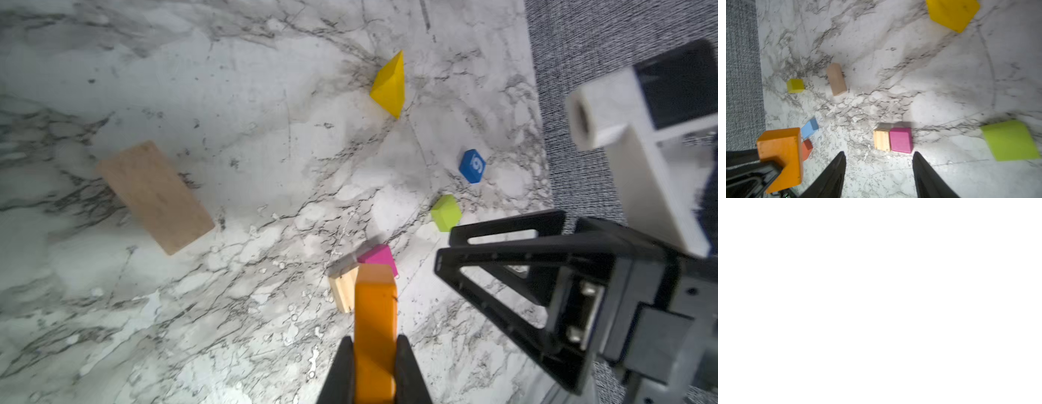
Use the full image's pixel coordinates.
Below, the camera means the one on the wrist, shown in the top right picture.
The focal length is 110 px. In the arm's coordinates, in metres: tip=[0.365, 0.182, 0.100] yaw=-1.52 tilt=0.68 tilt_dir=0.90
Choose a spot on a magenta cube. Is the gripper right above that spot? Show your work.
Magenta cube: pixel (900, 139)
Where the gripper would land: (904, 131)
Offset right in the image ≈ -0.006 m
Offset up in the image ≈ -0.012 m
Image right, in the arm's axes = (cos(yaw), sin(yaw)) = (cos(-1.52), sin(-1.52)) = (0.051, -0.999)
Image up, in the arm's axes = (-sin(yaw), cos(yaw)) = (0.999, 0.051)
Move = offset right * image right + offset up * image up = -0.006 * (0.051, -0.999) + (-0.012) * (0.999, 0.051) = (-0.012, 0.005) m
Target = tip + move = (0.365, 0.182) + (-0.012, 0.005) = (0.353, 0.187) m
Distance to move = sqrt((-0.012)^2 + 0.005^2) = 0.013 m
Lined up (within 0.02 m)? 0.013 < 0.02, so yes
